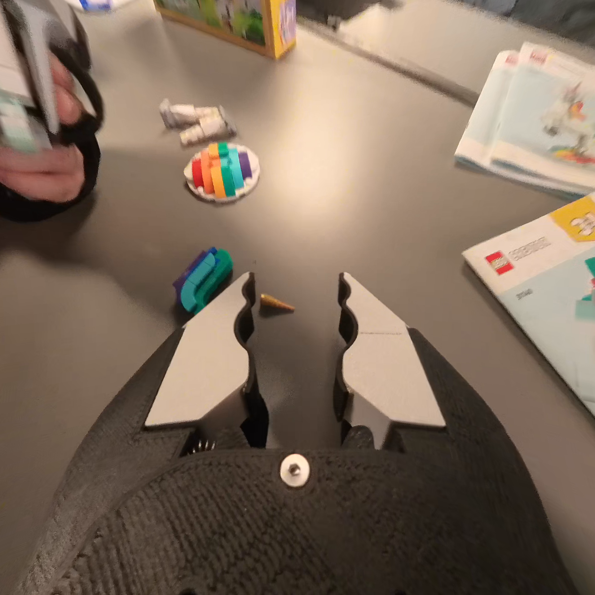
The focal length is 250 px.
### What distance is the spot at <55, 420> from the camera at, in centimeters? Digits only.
14.6

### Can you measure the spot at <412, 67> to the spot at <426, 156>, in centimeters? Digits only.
13.6

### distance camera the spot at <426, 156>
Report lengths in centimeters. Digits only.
22.2

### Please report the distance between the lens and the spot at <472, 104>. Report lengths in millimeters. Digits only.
247

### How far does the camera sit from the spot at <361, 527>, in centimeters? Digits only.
4.3

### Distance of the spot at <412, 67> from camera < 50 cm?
Yes

